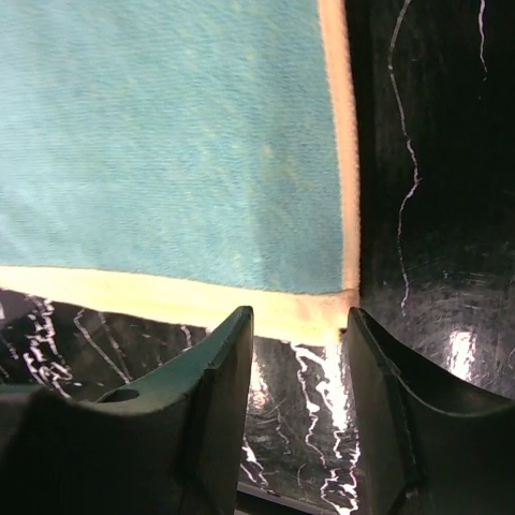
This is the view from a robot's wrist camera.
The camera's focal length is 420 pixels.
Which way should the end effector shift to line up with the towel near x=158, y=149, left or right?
I'm going with left.
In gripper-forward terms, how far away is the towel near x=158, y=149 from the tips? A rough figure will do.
The towel near x=158, y=149 is 0.05 meters ahead.
